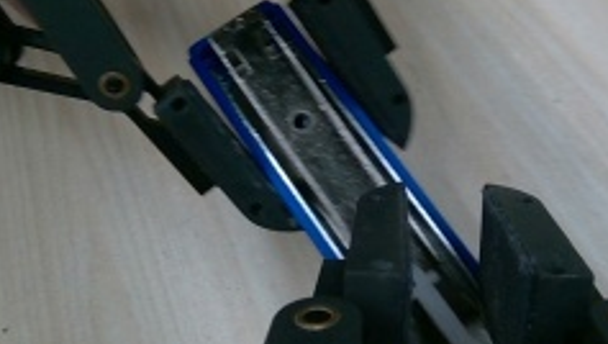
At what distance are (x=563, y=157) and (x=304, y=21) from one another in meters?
0.084

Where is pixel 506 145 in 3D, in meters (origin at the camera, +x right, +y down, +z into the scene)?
(0.060, -0.008, 0.158)

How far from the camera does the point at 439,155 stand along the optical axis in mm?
163

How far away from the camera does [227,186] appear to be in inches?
4.93

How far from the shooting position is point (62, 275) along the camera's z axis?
0.180 metres

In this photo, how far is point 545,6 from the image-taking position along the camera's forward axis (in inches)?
6.88

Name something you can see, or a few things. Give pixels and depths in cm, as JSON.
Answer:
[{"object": "stapler", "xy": [296, 127], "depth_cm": 12.5}]

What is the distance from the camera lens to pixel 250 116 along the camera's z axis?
4.99 inches

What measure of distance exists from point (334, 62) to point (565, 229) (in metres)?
0.078

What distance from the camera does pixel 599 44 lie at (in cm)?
16.4

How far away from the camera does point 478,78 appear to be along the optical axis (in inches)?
6.70

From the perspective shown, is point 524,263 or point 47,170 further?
point 47,170

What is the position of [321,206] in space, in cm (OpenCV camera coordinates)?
(0.4, 0.8, 12.2)

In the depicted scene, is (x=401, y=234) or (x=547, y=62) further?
(x=547, y=62)

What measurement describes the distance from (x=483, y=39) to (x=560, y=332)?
0.127 m

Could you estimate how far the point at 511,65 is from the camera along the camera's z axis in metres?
0.169

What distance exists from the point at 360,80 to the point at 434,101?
0.053 meters

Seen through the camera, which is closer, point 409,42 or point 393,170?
point 393,170
